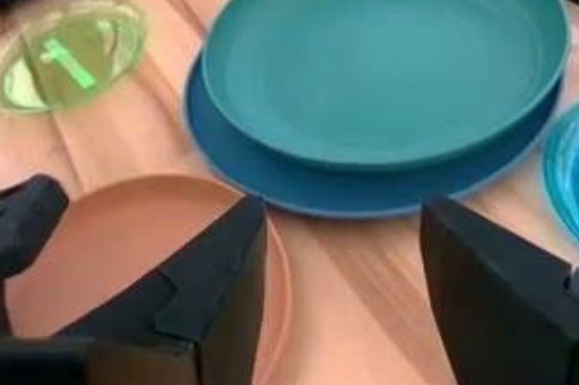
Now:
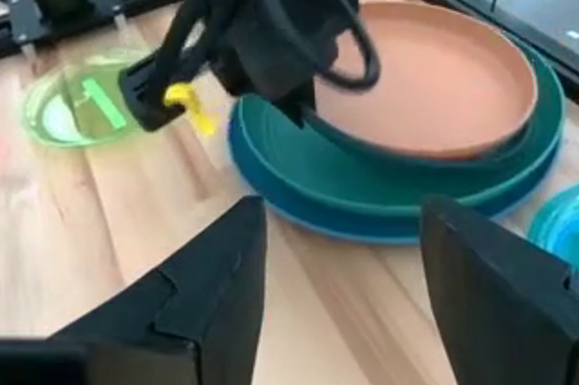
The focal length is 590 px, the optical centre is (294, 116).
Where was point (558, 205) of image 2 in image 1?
[574, 117]
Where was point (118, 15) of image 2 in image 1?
out of view
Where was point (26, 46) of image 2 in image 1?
out of view
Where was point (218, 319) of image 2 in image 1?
on the gripper
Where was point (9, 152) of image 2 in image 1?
out of view
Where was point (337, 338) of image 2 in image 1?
[346, 289]
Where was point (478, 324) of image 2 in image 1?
on the gripper
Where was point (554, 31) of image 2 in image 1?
out of view
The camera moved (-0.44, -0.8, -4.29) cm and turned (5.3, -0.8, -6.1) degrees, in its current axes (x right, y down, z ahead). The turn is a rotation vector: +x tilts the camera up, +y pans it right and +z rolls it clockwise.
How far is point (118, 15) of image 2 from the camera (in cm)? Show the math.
Match in image 1: out of view, so can't triangulate
Estimated depth: about 67.6 cm
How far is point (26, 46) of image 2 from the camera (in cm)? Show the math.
Match in image 1: out of view, so can't triangulate
Estimated depth: about 64.6 cm
